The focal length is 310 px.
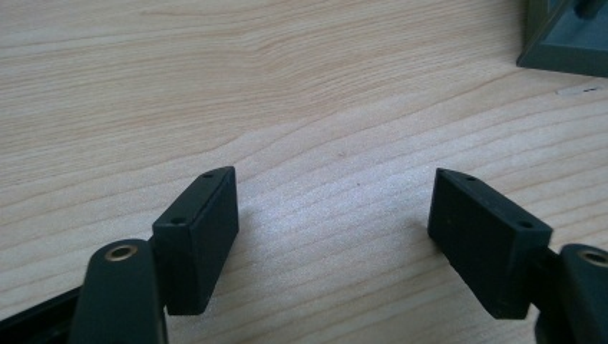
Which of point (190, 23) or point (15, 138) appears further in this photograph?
point (190, 23)

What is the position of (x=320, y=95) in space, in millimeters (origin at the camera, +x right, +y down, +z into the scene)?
(7, -34, 138)

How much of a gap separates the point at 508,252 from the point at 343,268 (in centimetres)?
5.1

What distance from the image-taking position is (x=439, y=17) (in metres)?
0.16

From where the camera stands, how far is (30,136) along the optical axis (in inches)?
4.96

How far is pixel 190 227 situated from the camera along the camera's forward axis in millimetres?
63

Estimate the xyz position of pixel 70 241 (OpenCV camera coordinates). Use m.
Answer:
(-0.080, 0.024, 0.106)

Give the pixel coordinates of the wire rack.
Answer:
[567, 37]

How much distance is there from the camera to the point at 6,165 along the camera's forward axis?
120mm

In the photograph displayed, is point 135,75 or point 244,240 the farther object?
point 135,75

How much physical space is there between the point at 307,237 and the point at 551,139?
4.26 inches

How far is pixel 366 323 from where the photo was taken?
9.4 cm

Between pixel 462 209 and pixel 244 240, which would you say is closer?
pixel 462 209

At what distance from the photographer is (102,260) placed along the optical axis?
0.197 feet

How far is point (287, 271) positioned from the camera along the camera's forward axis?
0.10m

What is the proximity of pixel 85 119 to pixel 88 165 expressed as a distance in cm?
2.4

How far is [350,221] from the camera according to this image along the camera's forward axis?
11.0 cm

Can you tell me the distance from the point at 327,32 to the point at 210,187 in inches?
4.51
